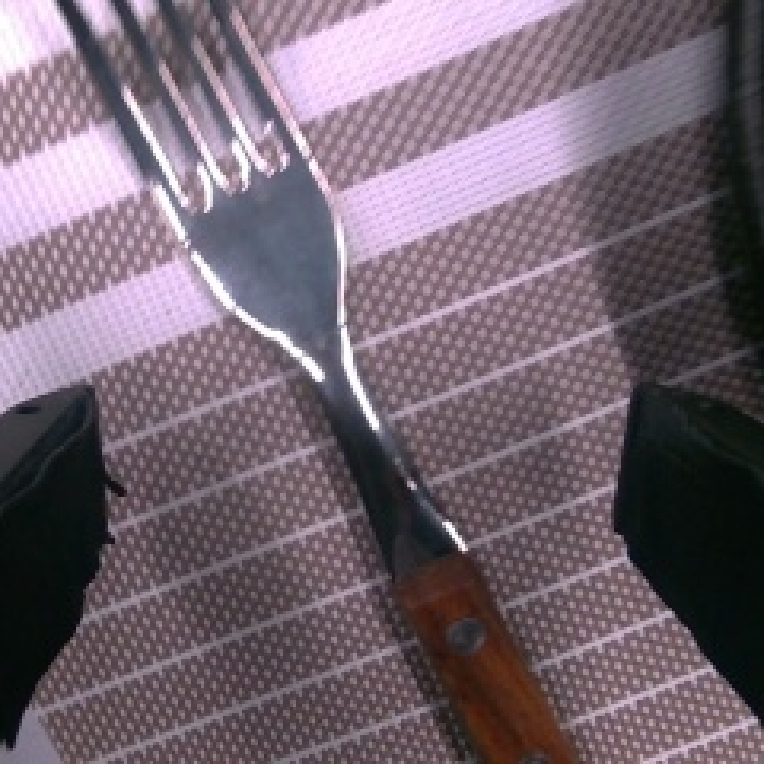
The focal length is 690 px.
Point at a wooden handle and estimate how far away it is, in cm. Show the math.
Position in the image: (491, 689)
Endpoints: (446, 691), (519, 653)
Size in pixels = √((519 - 446)² + (691 - 653)²) = 82 px
Actual size ≈ 1.4 cm
Distance from the camera = focal length · actual size / size in pixels = 690 · 1.4 / 82 = 11.8 cm
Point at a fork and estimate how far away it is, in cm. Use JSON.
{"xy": [249, 205], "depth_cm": 10.8}
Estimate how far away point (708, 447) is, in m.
0.075
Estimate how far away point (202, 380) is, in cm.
11.3
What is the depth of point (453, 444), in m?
0.115
